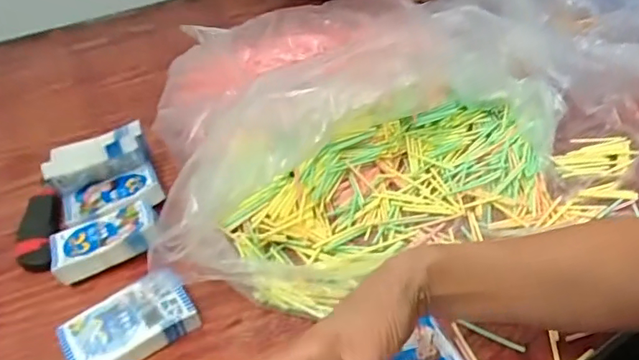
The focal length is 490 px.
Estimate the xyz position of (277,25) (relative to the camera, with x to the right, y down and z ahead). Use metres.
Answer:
(-0.056, -0.214, 0.697)

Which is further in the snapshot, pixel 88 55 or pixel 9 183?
pixel 88 55

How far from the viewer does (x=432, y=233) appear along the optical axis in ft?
1.623

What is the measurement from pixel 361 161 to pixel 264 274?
209 millimetres

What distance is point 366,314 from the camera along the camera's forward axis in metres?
0.301

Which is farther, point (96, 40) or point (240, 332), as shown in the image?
point (96, 40)

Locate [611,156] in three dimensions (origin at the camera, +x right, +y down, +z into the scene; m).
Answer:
(0.352, -0.029, 0.557)

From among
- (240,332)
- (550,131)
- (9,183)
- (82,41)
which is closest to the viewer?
(240,332)

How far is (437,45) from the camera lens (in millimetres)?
569

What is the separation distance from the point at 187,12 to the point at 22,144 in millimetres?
454

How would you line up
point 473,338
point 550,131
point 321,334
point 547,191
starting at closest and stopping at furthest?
point 321,334 → point 473,338 → point 547,191 → point 550,131

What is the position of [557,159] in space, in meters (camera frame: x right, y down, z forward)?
(0.283, -0.025, 0.556)

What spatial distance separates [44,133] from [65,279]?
42.6 centimetres

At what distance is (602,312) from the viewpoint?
324mm

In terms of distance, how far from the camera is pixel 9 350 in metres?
0.470

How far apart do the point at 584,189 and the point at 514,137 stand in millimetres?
106

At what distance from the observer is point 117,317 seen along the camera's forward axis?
44.5 cm

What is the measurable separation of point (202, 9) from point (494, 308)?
985 millimetres

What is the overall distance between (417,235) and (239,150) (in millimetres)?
199

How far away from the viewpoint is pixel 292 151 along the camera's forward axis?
0.472 meters

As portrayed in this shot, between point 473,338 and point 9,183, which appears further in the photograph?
point 9,183

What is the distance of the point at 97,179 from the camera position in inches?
24.23

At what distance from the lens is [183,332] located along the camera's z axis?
1.483ft
